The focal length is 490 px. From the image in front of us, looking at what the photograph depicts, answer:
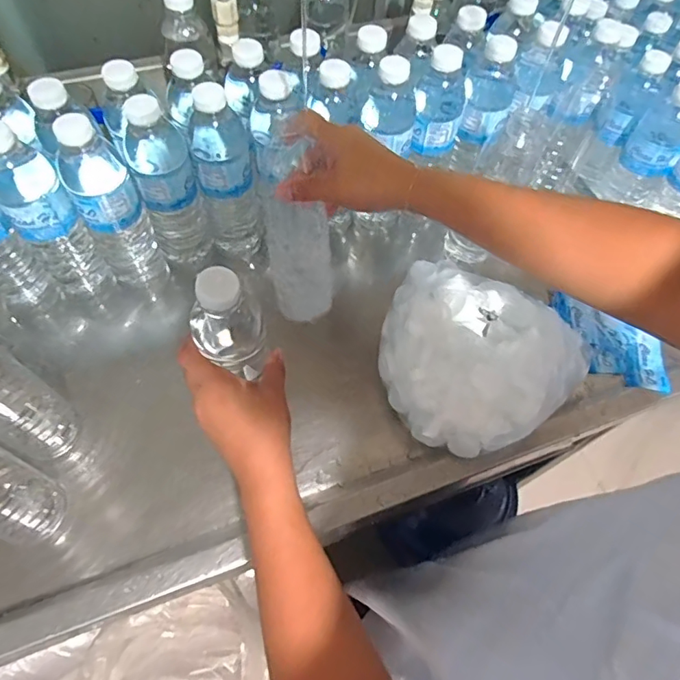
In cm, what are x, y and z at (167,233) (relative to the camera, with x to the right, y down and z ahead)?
(-20.0, -12.4, 57.2)

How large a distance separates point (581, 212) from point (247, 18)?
0.46 meters

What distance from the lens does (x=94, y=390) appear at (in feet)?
1.75

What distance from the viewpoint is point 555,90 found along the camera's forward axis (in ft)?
1.93

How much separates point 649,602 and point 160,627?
1.843 feet

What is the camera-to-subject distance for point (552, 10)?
2.339ft

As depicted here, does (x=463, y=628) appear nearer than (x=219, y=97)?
Yes

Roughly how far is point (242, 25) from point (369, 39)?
17.6 cm

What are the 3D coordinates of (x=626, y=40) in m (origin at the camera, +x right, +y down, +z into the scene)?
(0.361, -0.376, 0.619)

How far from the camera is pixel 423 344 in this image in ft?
1.57

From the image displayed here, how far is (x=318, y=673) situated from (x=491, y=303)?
379 millimetres

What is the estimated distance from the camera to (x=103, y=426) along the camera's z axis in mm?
520

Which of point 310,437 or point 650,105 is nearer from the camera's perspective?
point 310,437

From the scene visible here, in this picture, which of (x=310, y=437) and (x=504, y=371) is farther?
(x=310, y=437)

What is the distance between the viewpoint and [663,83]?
0.63m

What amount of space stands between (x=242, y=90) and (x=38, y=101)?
22.7 centimetres

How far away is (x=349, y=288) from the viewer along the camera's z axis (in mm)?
638

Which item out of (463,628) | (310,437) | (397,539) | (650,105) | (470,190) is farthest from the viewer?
(397,539)

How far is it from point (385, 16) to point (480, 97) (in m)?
0.29

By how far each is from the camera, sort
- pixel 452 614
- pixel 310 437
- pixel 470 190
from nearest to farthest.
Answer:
pixel 452 614 < pixel 470 190 < pixel 310 437

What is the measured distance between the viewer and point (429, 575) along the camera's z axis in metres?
0.49

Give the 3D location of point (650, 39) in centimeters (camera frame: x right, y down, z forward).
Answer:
(41.1, -39.7, 65.1)

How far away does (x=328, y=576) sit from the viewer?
1.140 ft
